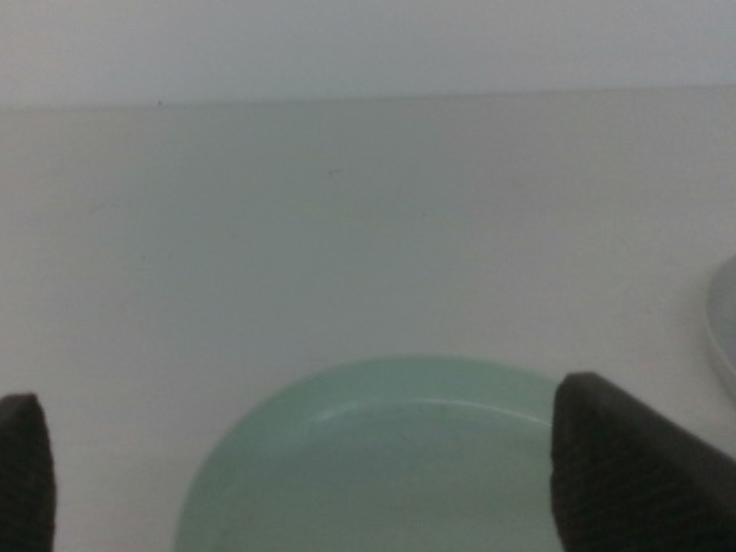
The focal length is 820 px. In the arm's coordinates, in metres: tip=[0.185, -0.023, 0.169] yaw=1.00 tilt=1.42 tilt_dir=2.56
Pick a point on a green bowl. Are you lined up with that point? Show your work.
Green bowl: pixel (392, 461)
Where the gripper would land if lowered straight down: below the image
Error right in the image ≈ 0.045 m
Error up in the image ≈ 0.139 m
Image right, in the arm's axes = (cos(yaw), sin(yaw)) = (cos(1.00), sin(1.00)) = (0.540, 0.841)
Image up, in the arm's axes = (-sin(yaw), cos(yaw)) = (-0.841, 0.540)
Move = error right × image right + error up × image up = 0.045 × (0.540, 0.841) + 0.139 × (-0.841, 0.540) = (-0.093, 0.113) m
Goal = tip + move = (0.185, -0.023) + (-0.093, 0.113) = (0.092, 0.090) m
Distance to move = √((-0.093)² + 0.113²) = 0.146 m
Lined up (within 0.02 m)? 0.146 ≥ 0.02, so no
